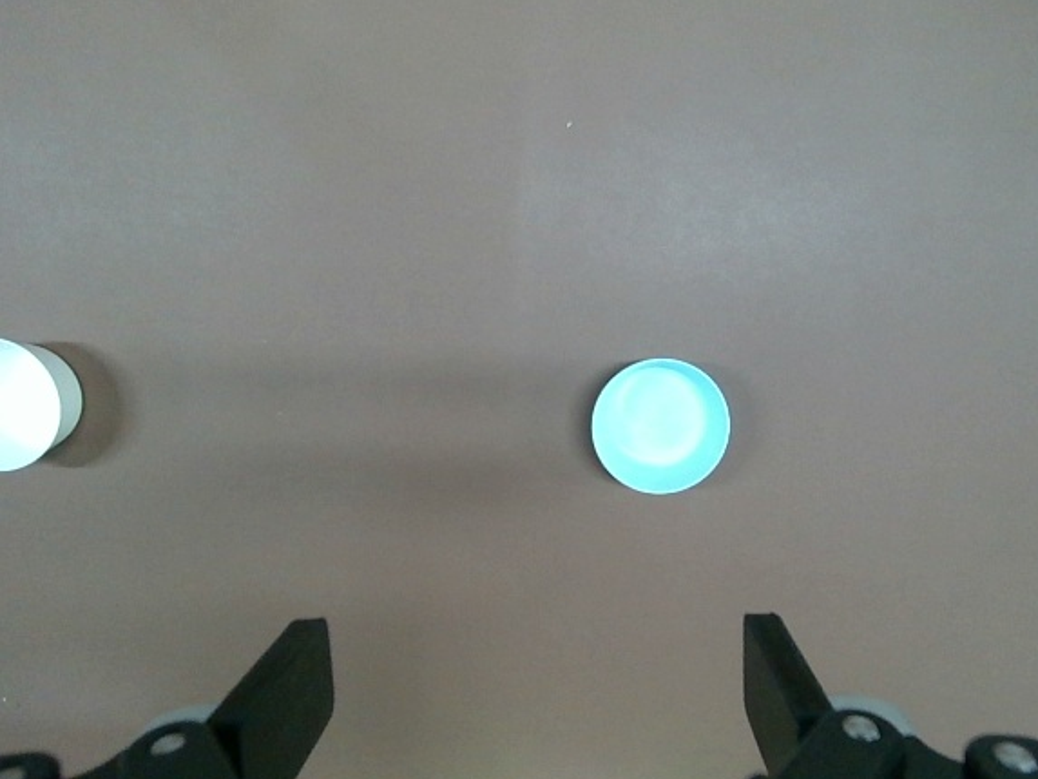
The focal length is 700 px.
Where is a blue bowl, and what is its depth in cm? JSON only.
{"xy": [662, 428], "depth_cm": 64.3}
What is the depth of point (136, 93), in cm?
62.2
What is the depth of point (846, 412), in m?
0.648
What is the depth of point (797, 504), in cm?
66.0
